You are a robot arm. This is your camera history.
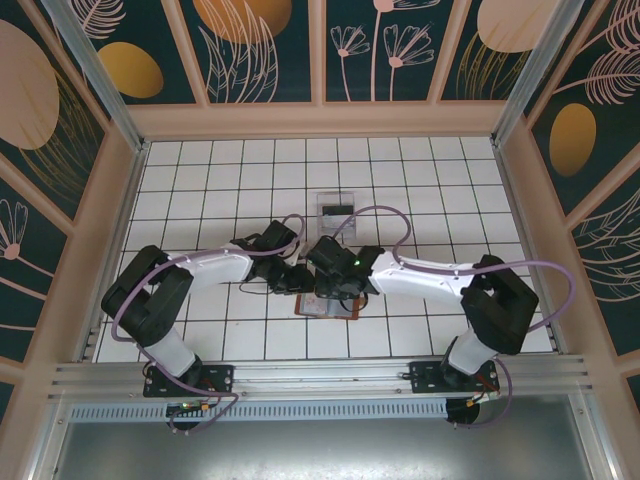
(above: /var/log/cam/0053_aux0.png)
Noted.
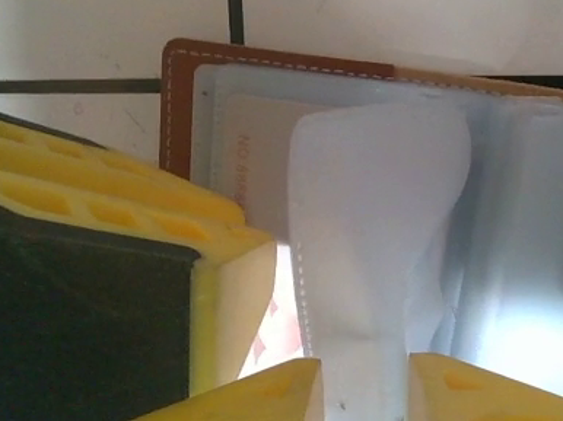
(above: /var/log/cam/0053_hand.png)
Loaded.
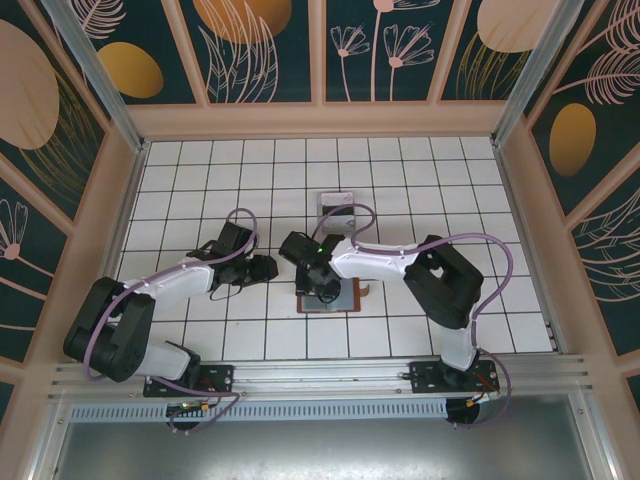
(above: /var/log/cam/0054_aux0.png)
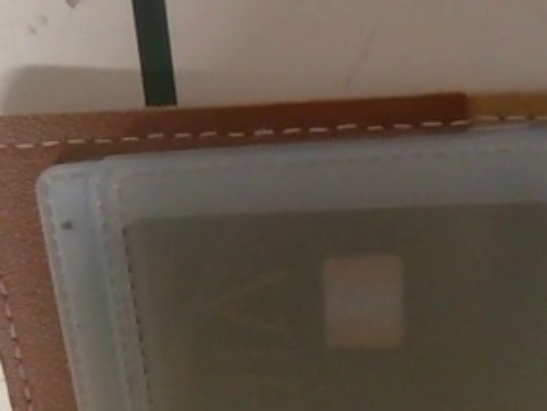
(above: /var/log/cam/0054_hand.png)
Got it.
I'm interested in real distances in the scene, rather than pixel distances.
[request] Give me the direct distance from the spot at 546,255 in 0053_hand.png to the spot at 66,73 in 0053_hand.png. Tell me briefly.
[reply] About 13.5 cm apart.
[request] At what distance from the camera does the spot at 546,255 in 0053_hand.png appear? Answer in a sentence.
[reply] I'd say 10.9 cm.
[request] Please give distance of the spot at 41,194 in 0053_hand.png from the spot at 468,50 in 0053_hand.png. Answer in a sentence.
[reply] They're about 8.8 cm apart.
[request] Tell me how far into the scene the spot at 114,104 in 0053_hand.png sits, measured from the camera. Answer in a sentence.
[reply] Its depth is about 16.4 cm.
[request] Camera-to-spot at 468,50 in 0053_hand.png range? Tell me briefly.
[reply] About 12.1 cm.
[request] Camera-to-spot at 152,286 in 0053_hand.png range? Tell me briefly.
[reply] 8.6 cm.
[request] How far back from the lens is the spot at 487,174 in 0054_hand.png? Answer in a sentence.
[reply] It's roughly 7.4 cm from the lens.
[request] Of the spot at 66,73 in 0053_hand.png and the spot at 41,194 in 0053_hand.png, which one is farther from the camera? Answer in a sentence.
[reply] It's the spot at 66,73 in 0053_hand.png.
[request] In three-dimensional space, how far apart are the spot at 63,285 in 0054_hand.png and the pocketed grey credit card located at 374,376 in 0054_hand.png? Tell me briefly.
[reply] approx 3.7 cm
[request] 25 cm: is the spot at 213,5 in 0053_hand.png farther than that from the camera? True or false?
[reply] False.
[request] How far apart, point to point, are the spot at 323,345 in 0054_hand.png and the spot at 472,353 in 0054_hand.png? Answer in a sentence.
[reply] I get 1.6 cm.
